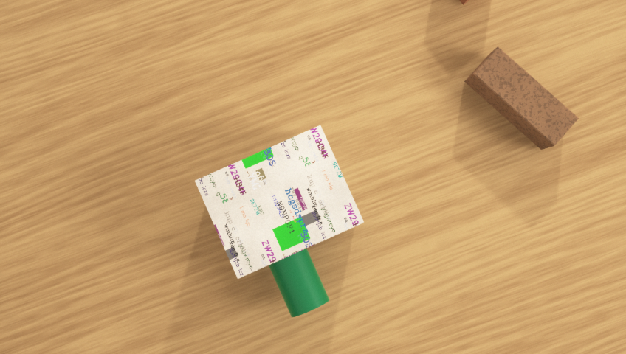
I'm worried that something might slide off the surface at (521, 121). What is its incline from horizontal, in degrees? 89°
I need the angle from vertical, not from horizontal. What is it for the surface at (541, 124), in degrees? 90°
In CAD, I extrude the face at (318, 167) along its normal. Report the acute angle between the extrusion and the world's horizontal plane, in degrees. 90°
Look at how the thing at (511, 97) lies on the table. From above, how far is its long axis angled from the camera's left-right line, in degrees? 42°
